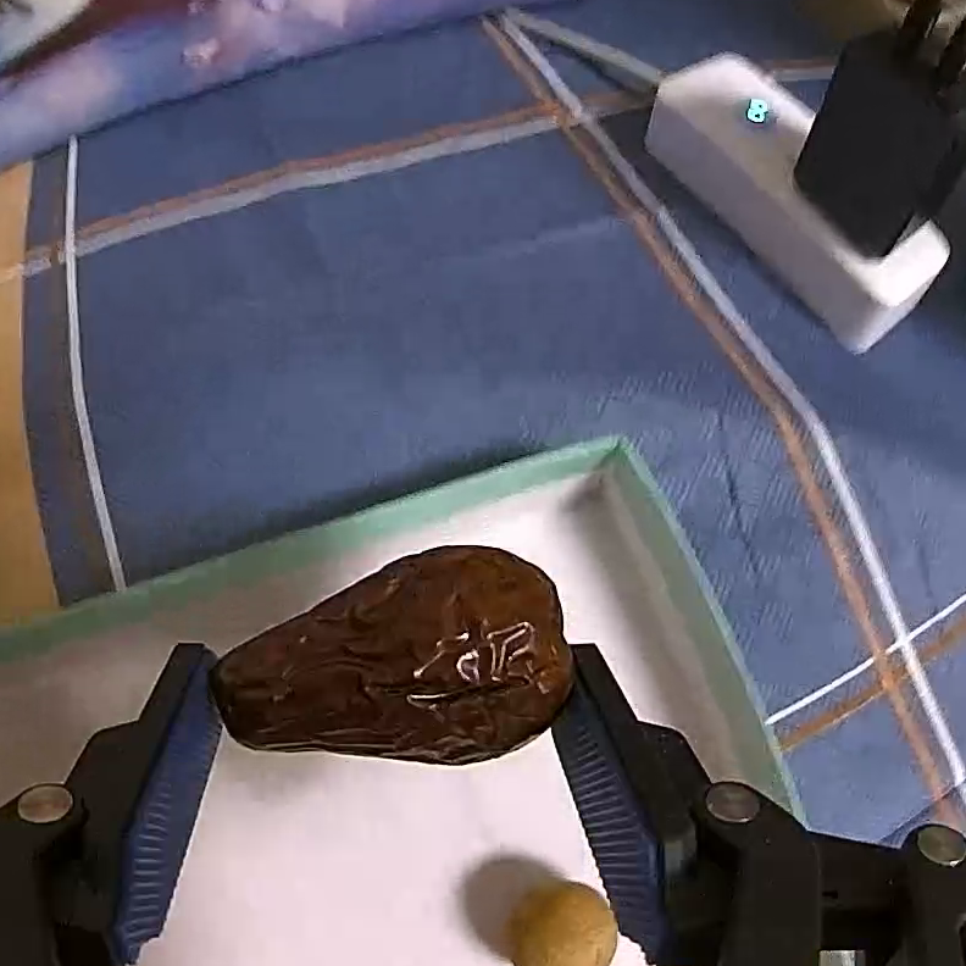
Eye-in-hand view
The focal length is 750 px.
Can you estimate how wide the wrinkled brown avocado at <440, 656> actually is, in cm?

Probably around 2.7 centimeters.

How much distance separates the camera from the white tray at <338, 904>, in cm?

The camera is 15.7 centimeters from the white tray at <338, 904>.

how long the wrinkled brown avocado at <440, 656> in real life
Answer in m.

Roughly 0.050 meters at its longest.

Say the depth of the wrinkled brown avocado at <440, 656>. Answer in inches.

Close to 3.8 inches.

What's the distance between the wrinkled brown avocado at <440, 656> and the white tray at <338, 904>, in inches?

Around 4.0 inches.

